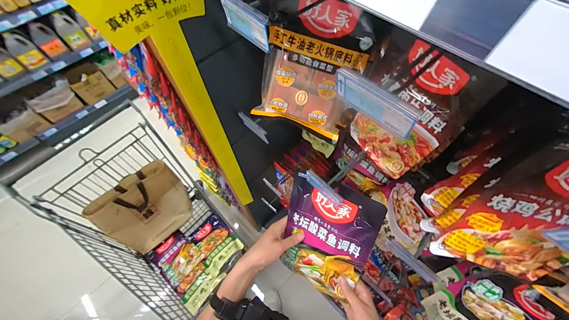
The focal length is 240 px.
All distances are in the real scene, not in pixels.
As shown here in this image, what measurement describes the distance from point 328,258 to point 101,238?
1074mm

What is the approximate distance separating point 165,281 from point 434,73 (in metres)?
1.294

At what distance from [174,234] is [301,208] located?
984 millimetres

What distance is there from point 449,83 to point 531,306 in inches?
16.54

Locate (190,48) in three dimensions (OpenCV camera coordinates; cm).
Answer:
(-16.9, -20.0, 42.9)

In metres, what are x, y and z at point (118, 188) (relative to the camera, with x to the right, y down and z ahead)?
(-0.729, 0.127, 1.052)

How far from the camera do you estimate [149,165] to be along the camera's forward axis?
1119mm

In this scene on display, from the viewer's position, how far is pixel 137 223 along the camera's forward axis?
1.153 m

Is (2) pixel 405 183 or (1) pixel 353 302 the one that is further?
(2) pixel 405 183

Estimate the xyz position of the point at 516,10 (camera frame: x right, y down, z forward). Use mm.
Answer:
(124, -80, 128)

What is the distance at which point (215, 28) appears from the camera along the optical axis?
440 mm

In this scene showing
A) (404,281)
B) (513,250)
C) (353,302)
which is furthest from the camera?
(404,281)

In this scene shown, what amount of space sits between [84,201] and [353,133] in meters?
1.157

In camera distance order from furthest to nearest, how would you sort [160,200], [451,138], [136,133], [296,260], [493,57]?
1. [160,200]
2. [136,133]
3. [296,260]
4. [451,138]
5. [493,57]

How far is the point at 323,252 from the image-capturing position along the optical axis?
0.486m

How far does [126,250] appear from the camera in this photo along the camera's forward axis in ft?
3.815

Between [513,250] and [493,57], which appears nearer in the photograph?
[493,57]

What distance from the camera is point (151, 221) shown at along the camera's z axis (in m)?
1.211

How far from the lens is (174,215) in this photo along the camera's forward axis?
4.162 feet

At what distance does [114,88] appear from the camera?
2.205m

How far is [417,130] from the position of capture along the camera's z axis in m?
0.387

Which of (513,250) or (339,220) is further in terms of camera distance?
(339,220)

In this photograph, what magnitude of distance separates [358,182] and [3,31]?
252.6 cm
